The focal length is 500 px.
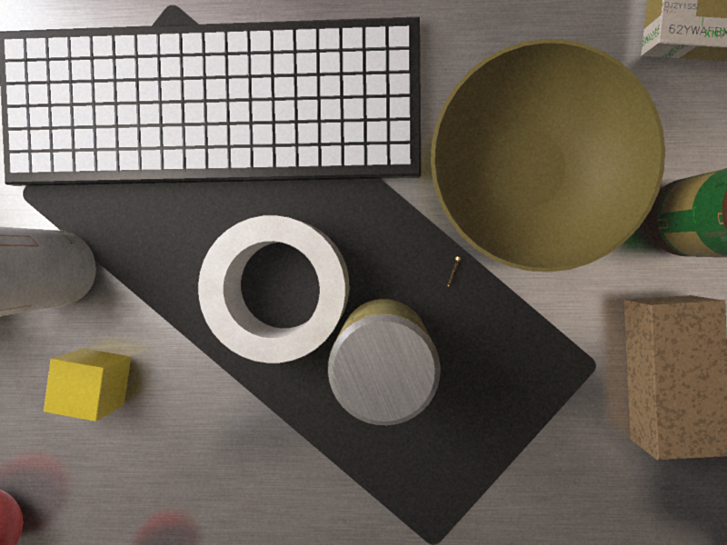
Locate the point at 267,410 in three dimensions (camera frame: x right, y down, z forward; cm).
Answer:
(-8.5, 12.2, 44.5)

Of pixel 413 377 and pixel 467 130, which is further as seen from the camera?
pixel 467 130

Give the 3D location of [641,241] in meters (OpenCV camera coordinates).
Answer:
(0.235, -0.027, 0.424)

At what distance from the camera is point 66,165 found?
1.393ft

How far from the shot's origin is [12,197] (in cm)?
44.5

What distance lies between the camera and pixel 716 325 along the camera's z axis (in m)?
0.382

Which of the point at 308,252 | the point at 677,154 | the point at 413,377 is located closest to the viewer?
the point at 413,377

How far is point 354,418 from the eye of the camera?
1.446 feet

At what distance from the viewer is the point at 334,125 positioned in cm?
41.4

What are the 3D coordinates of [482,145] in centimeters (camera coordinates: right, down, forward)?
(9.9, -10.6, 42.1)

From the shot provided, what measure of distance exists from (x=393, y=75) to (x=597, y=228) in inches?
8.02

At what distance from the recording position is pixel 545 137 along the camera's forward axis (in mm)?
420

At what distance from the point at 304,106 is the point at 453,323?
0.728ft

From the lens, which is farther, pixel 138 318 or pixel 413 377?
pixel 138 318

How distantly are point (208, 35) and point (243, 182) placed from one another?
0.398 ft

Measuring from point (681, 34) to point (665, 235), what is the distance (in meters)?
0.156

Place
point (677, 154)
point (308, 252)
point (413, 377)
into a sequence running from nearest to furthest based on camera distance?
point (413, 377) → point (308, 252) → point (677, 154)

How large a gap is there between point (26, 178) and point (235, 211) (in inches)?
7.07

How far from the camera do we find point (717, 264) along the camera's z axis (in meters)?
0.423

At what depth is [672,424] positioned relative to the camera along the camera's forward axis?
0.387m

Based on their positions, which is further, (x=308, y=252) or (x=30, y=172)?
(x=30, y=172)

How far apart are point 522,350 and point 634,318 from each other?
0.304ft

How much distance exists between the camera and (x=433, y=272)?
0.432 metres
